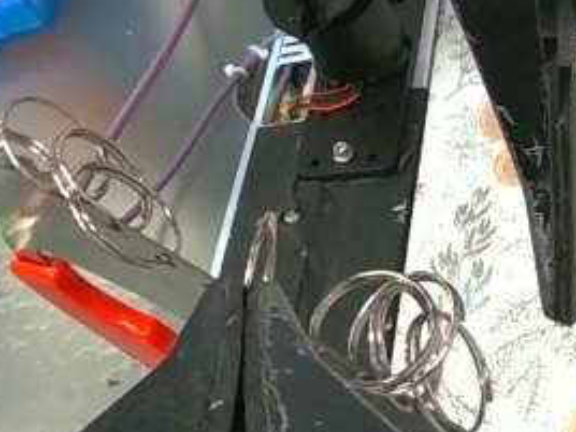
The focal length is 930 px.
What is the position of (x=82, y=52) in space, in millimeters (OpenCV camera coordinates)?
(-183, -145, 814)

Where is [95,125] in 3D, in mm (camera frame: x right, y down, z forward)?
(-157, -74, 748)

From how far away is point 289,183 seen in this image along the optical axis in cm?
62.4

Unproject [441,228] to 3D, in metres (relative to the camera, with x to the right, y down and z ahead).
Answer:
(0.090, 0.007, 0.558)

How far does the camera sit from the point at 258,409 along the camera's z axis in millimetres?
94

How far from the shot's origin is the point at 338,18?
1.923 ft

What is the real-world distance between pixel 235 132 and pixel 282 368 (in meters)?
0.580

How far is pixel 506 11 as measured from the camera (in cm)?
18.9

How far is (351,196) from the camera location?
1.959ft

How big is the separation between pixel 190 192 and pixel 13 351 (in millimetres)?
165

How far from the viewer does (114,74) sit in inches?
30.58

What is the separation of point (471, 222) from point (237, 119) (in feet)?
0.692

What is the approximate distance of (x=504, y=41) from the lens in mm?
195

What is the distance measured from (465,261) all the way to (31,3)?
1.587 feet

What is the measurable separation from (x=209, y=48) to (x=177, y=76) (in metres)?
0.035

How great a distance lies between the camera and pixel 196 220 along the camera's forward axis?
642 millimetres

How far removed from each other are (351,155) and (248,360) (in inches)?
19.90

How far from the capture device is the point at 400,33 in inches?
24.61
